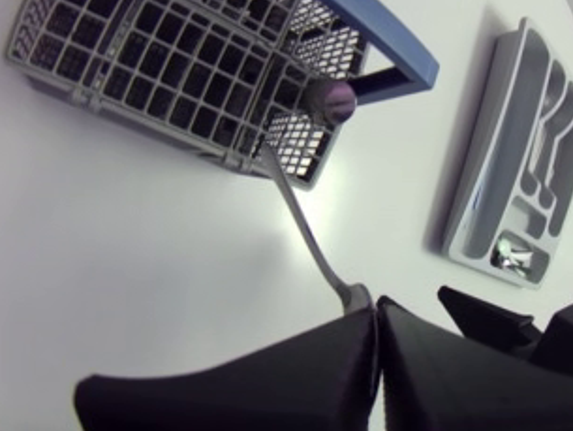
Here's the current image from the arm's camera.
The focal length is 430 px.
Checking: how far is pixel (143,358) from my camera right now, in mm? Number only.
364

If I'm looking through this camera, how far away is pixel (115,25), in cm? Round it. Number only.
21

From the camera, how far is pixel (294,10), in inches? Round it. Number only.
10

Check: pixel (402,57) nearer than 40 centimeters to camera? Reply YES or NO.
YES

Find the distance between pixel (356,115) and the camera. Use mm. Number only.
438

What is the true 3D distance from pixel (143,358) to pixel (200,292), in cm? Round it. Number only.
8

